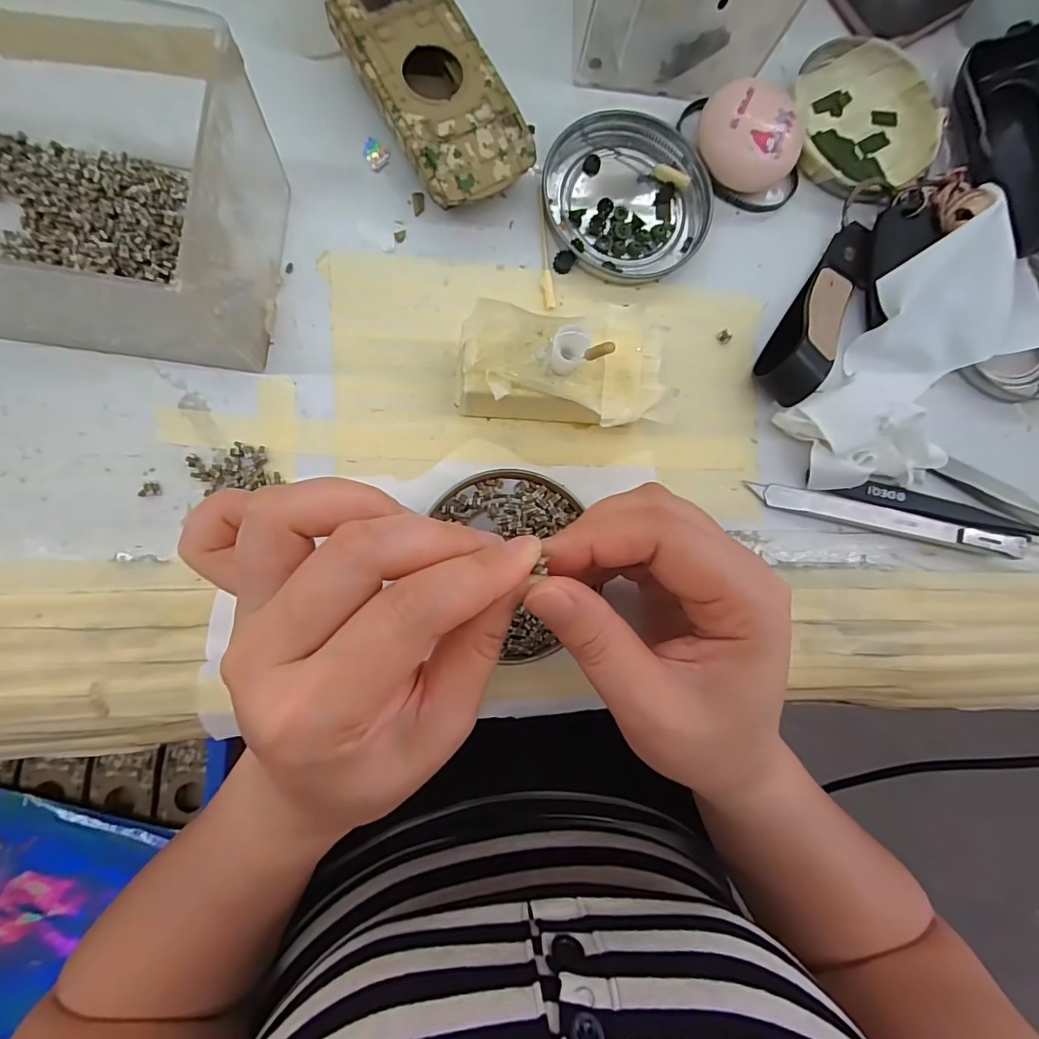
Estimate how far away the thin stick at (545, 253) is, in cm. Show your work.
Edges: (540, 197), (553, 310)
Physical span ≈ 5.2 cm
Span in the image = √((553 − 540)² + (310 − 197)²) = 114 px
Focal length ≈ 510 px
Distance = focal length × physical span / span in the image = 510 × 5.2 / 114 = 23.3 cm
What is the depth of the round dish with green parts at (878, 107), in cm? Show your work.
Edges: (846, 36), (846, 198)
Physical span ≈ 8.2 cm
Span in the image = 198 − 36 = 162 px
Distance = focal length × physical span / span in the image = 510 × 8.2 / 162 = 25.8 cm
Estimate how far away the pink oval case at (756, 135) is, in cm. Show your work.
Edges: (750, 77), (750, 194)
Physical span ≈ 5.5 cm
Span in the image = 194 − 77 = 117 px
Distance = focal length × physical span / span in the image = 510 × 5.5 / 117 = 24.0 cm
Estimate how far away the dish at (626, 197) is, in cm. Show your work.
Edges: (626, 110), (626, 284)
Physical span ≈ 8.2 cm
Span in the image = 284 − 110 = 174 px
Distance = focal length × physical span / span in the image = 510 × 8.2 / 174 = 24.0 cm
